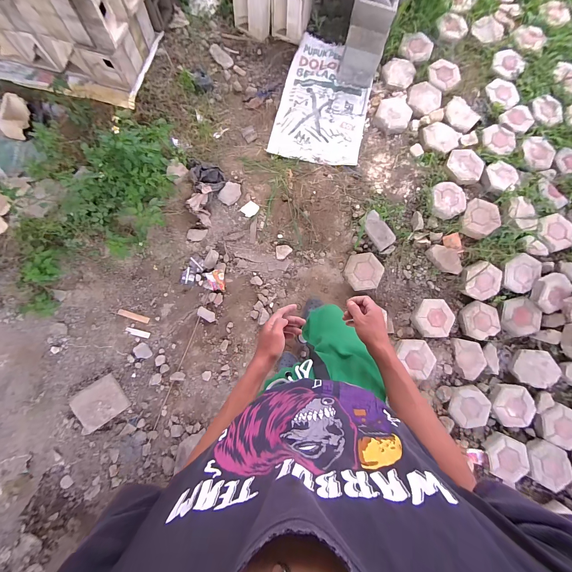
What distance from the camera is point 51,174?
4.085ft

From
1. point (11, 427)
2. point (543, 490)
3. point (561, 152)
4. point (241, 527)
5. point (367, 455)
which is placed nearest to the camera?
point (241, 527)

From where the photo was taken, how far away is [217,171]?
57.73 inches

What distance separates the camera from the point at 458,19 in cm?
157.7

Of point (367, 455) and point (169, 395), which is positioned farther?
point (169, 395)

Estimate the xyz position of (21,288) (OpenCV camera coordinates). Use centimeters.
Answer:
(-117.7, 1.0, 117.5)

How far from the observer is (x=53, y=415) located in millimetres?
1194

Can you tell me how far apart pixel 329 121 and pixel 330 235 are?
0.682 meters

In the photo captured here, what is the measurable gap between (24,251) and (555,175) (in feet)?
9.097

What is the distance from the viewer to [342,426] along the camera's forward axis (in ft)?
1.115

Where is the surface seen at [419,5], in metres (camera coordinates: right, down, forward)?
(0.759, -1.595, 1.497)

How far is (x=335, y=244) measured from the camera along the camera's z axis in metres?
1.493

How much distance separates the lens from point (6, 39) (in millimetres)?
1363

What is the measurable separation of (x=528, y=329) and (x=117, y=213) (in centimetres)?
221.3

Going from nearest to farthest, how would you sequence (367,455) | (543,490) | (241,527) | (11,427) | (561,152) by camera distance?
(241,527), (367,455), (11,427), (543,490), (561,152)

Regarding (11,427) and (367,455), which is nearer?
(367,455)

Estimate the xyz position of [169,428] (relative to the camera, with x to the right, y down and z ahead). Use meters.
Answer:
(-0.578, 0.710, 1.313)

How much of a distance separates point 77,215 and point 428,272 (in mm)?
1767

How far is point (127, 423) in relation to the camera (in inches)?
50.66

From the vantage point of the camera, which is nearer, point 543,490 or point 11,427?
point 11,427

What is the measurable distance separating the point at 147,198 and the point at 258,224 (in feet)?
1.865

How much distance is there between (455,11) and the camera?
5.156 ft

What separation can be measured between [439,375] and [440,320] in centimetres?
29.0
